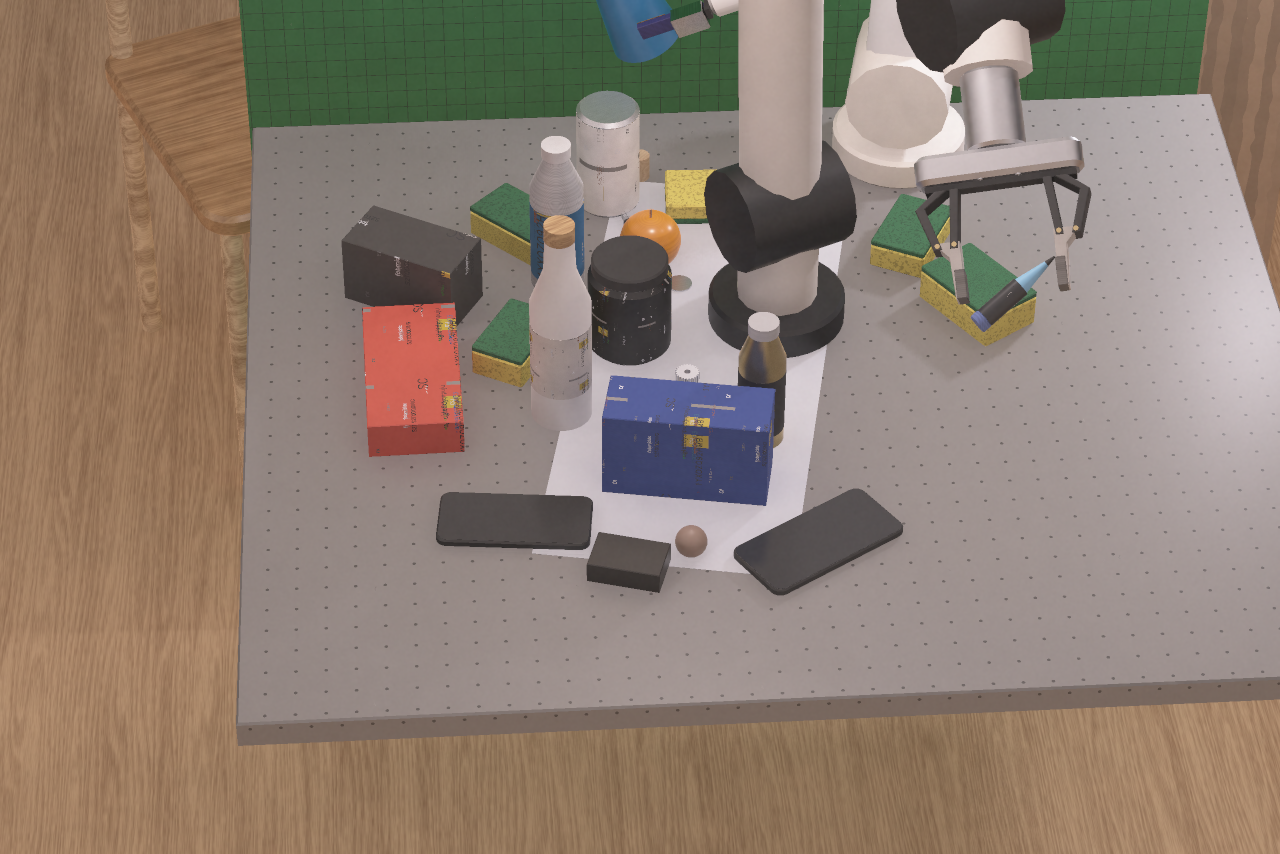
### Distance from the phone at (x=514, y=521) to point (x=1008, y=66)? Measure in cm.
64

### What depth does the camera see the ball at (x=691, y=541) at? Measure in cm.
332

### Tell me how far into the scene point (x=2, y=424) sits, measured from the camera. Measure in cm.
478

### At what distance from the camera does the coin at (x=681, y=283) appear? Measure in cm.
365

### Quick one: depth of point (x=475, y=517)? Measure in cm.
337

